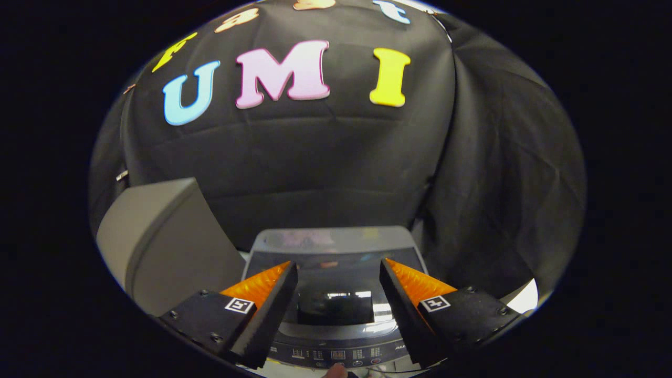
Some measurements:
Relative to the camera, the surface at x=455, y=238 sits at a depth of 70.8cm.
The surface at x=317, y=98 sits 51.9cm from the camera.
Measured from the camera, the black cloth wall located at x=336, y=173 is 72.5cm away.
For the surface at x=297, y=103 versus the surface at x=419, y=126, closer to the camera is the surface at x=297, y=103.
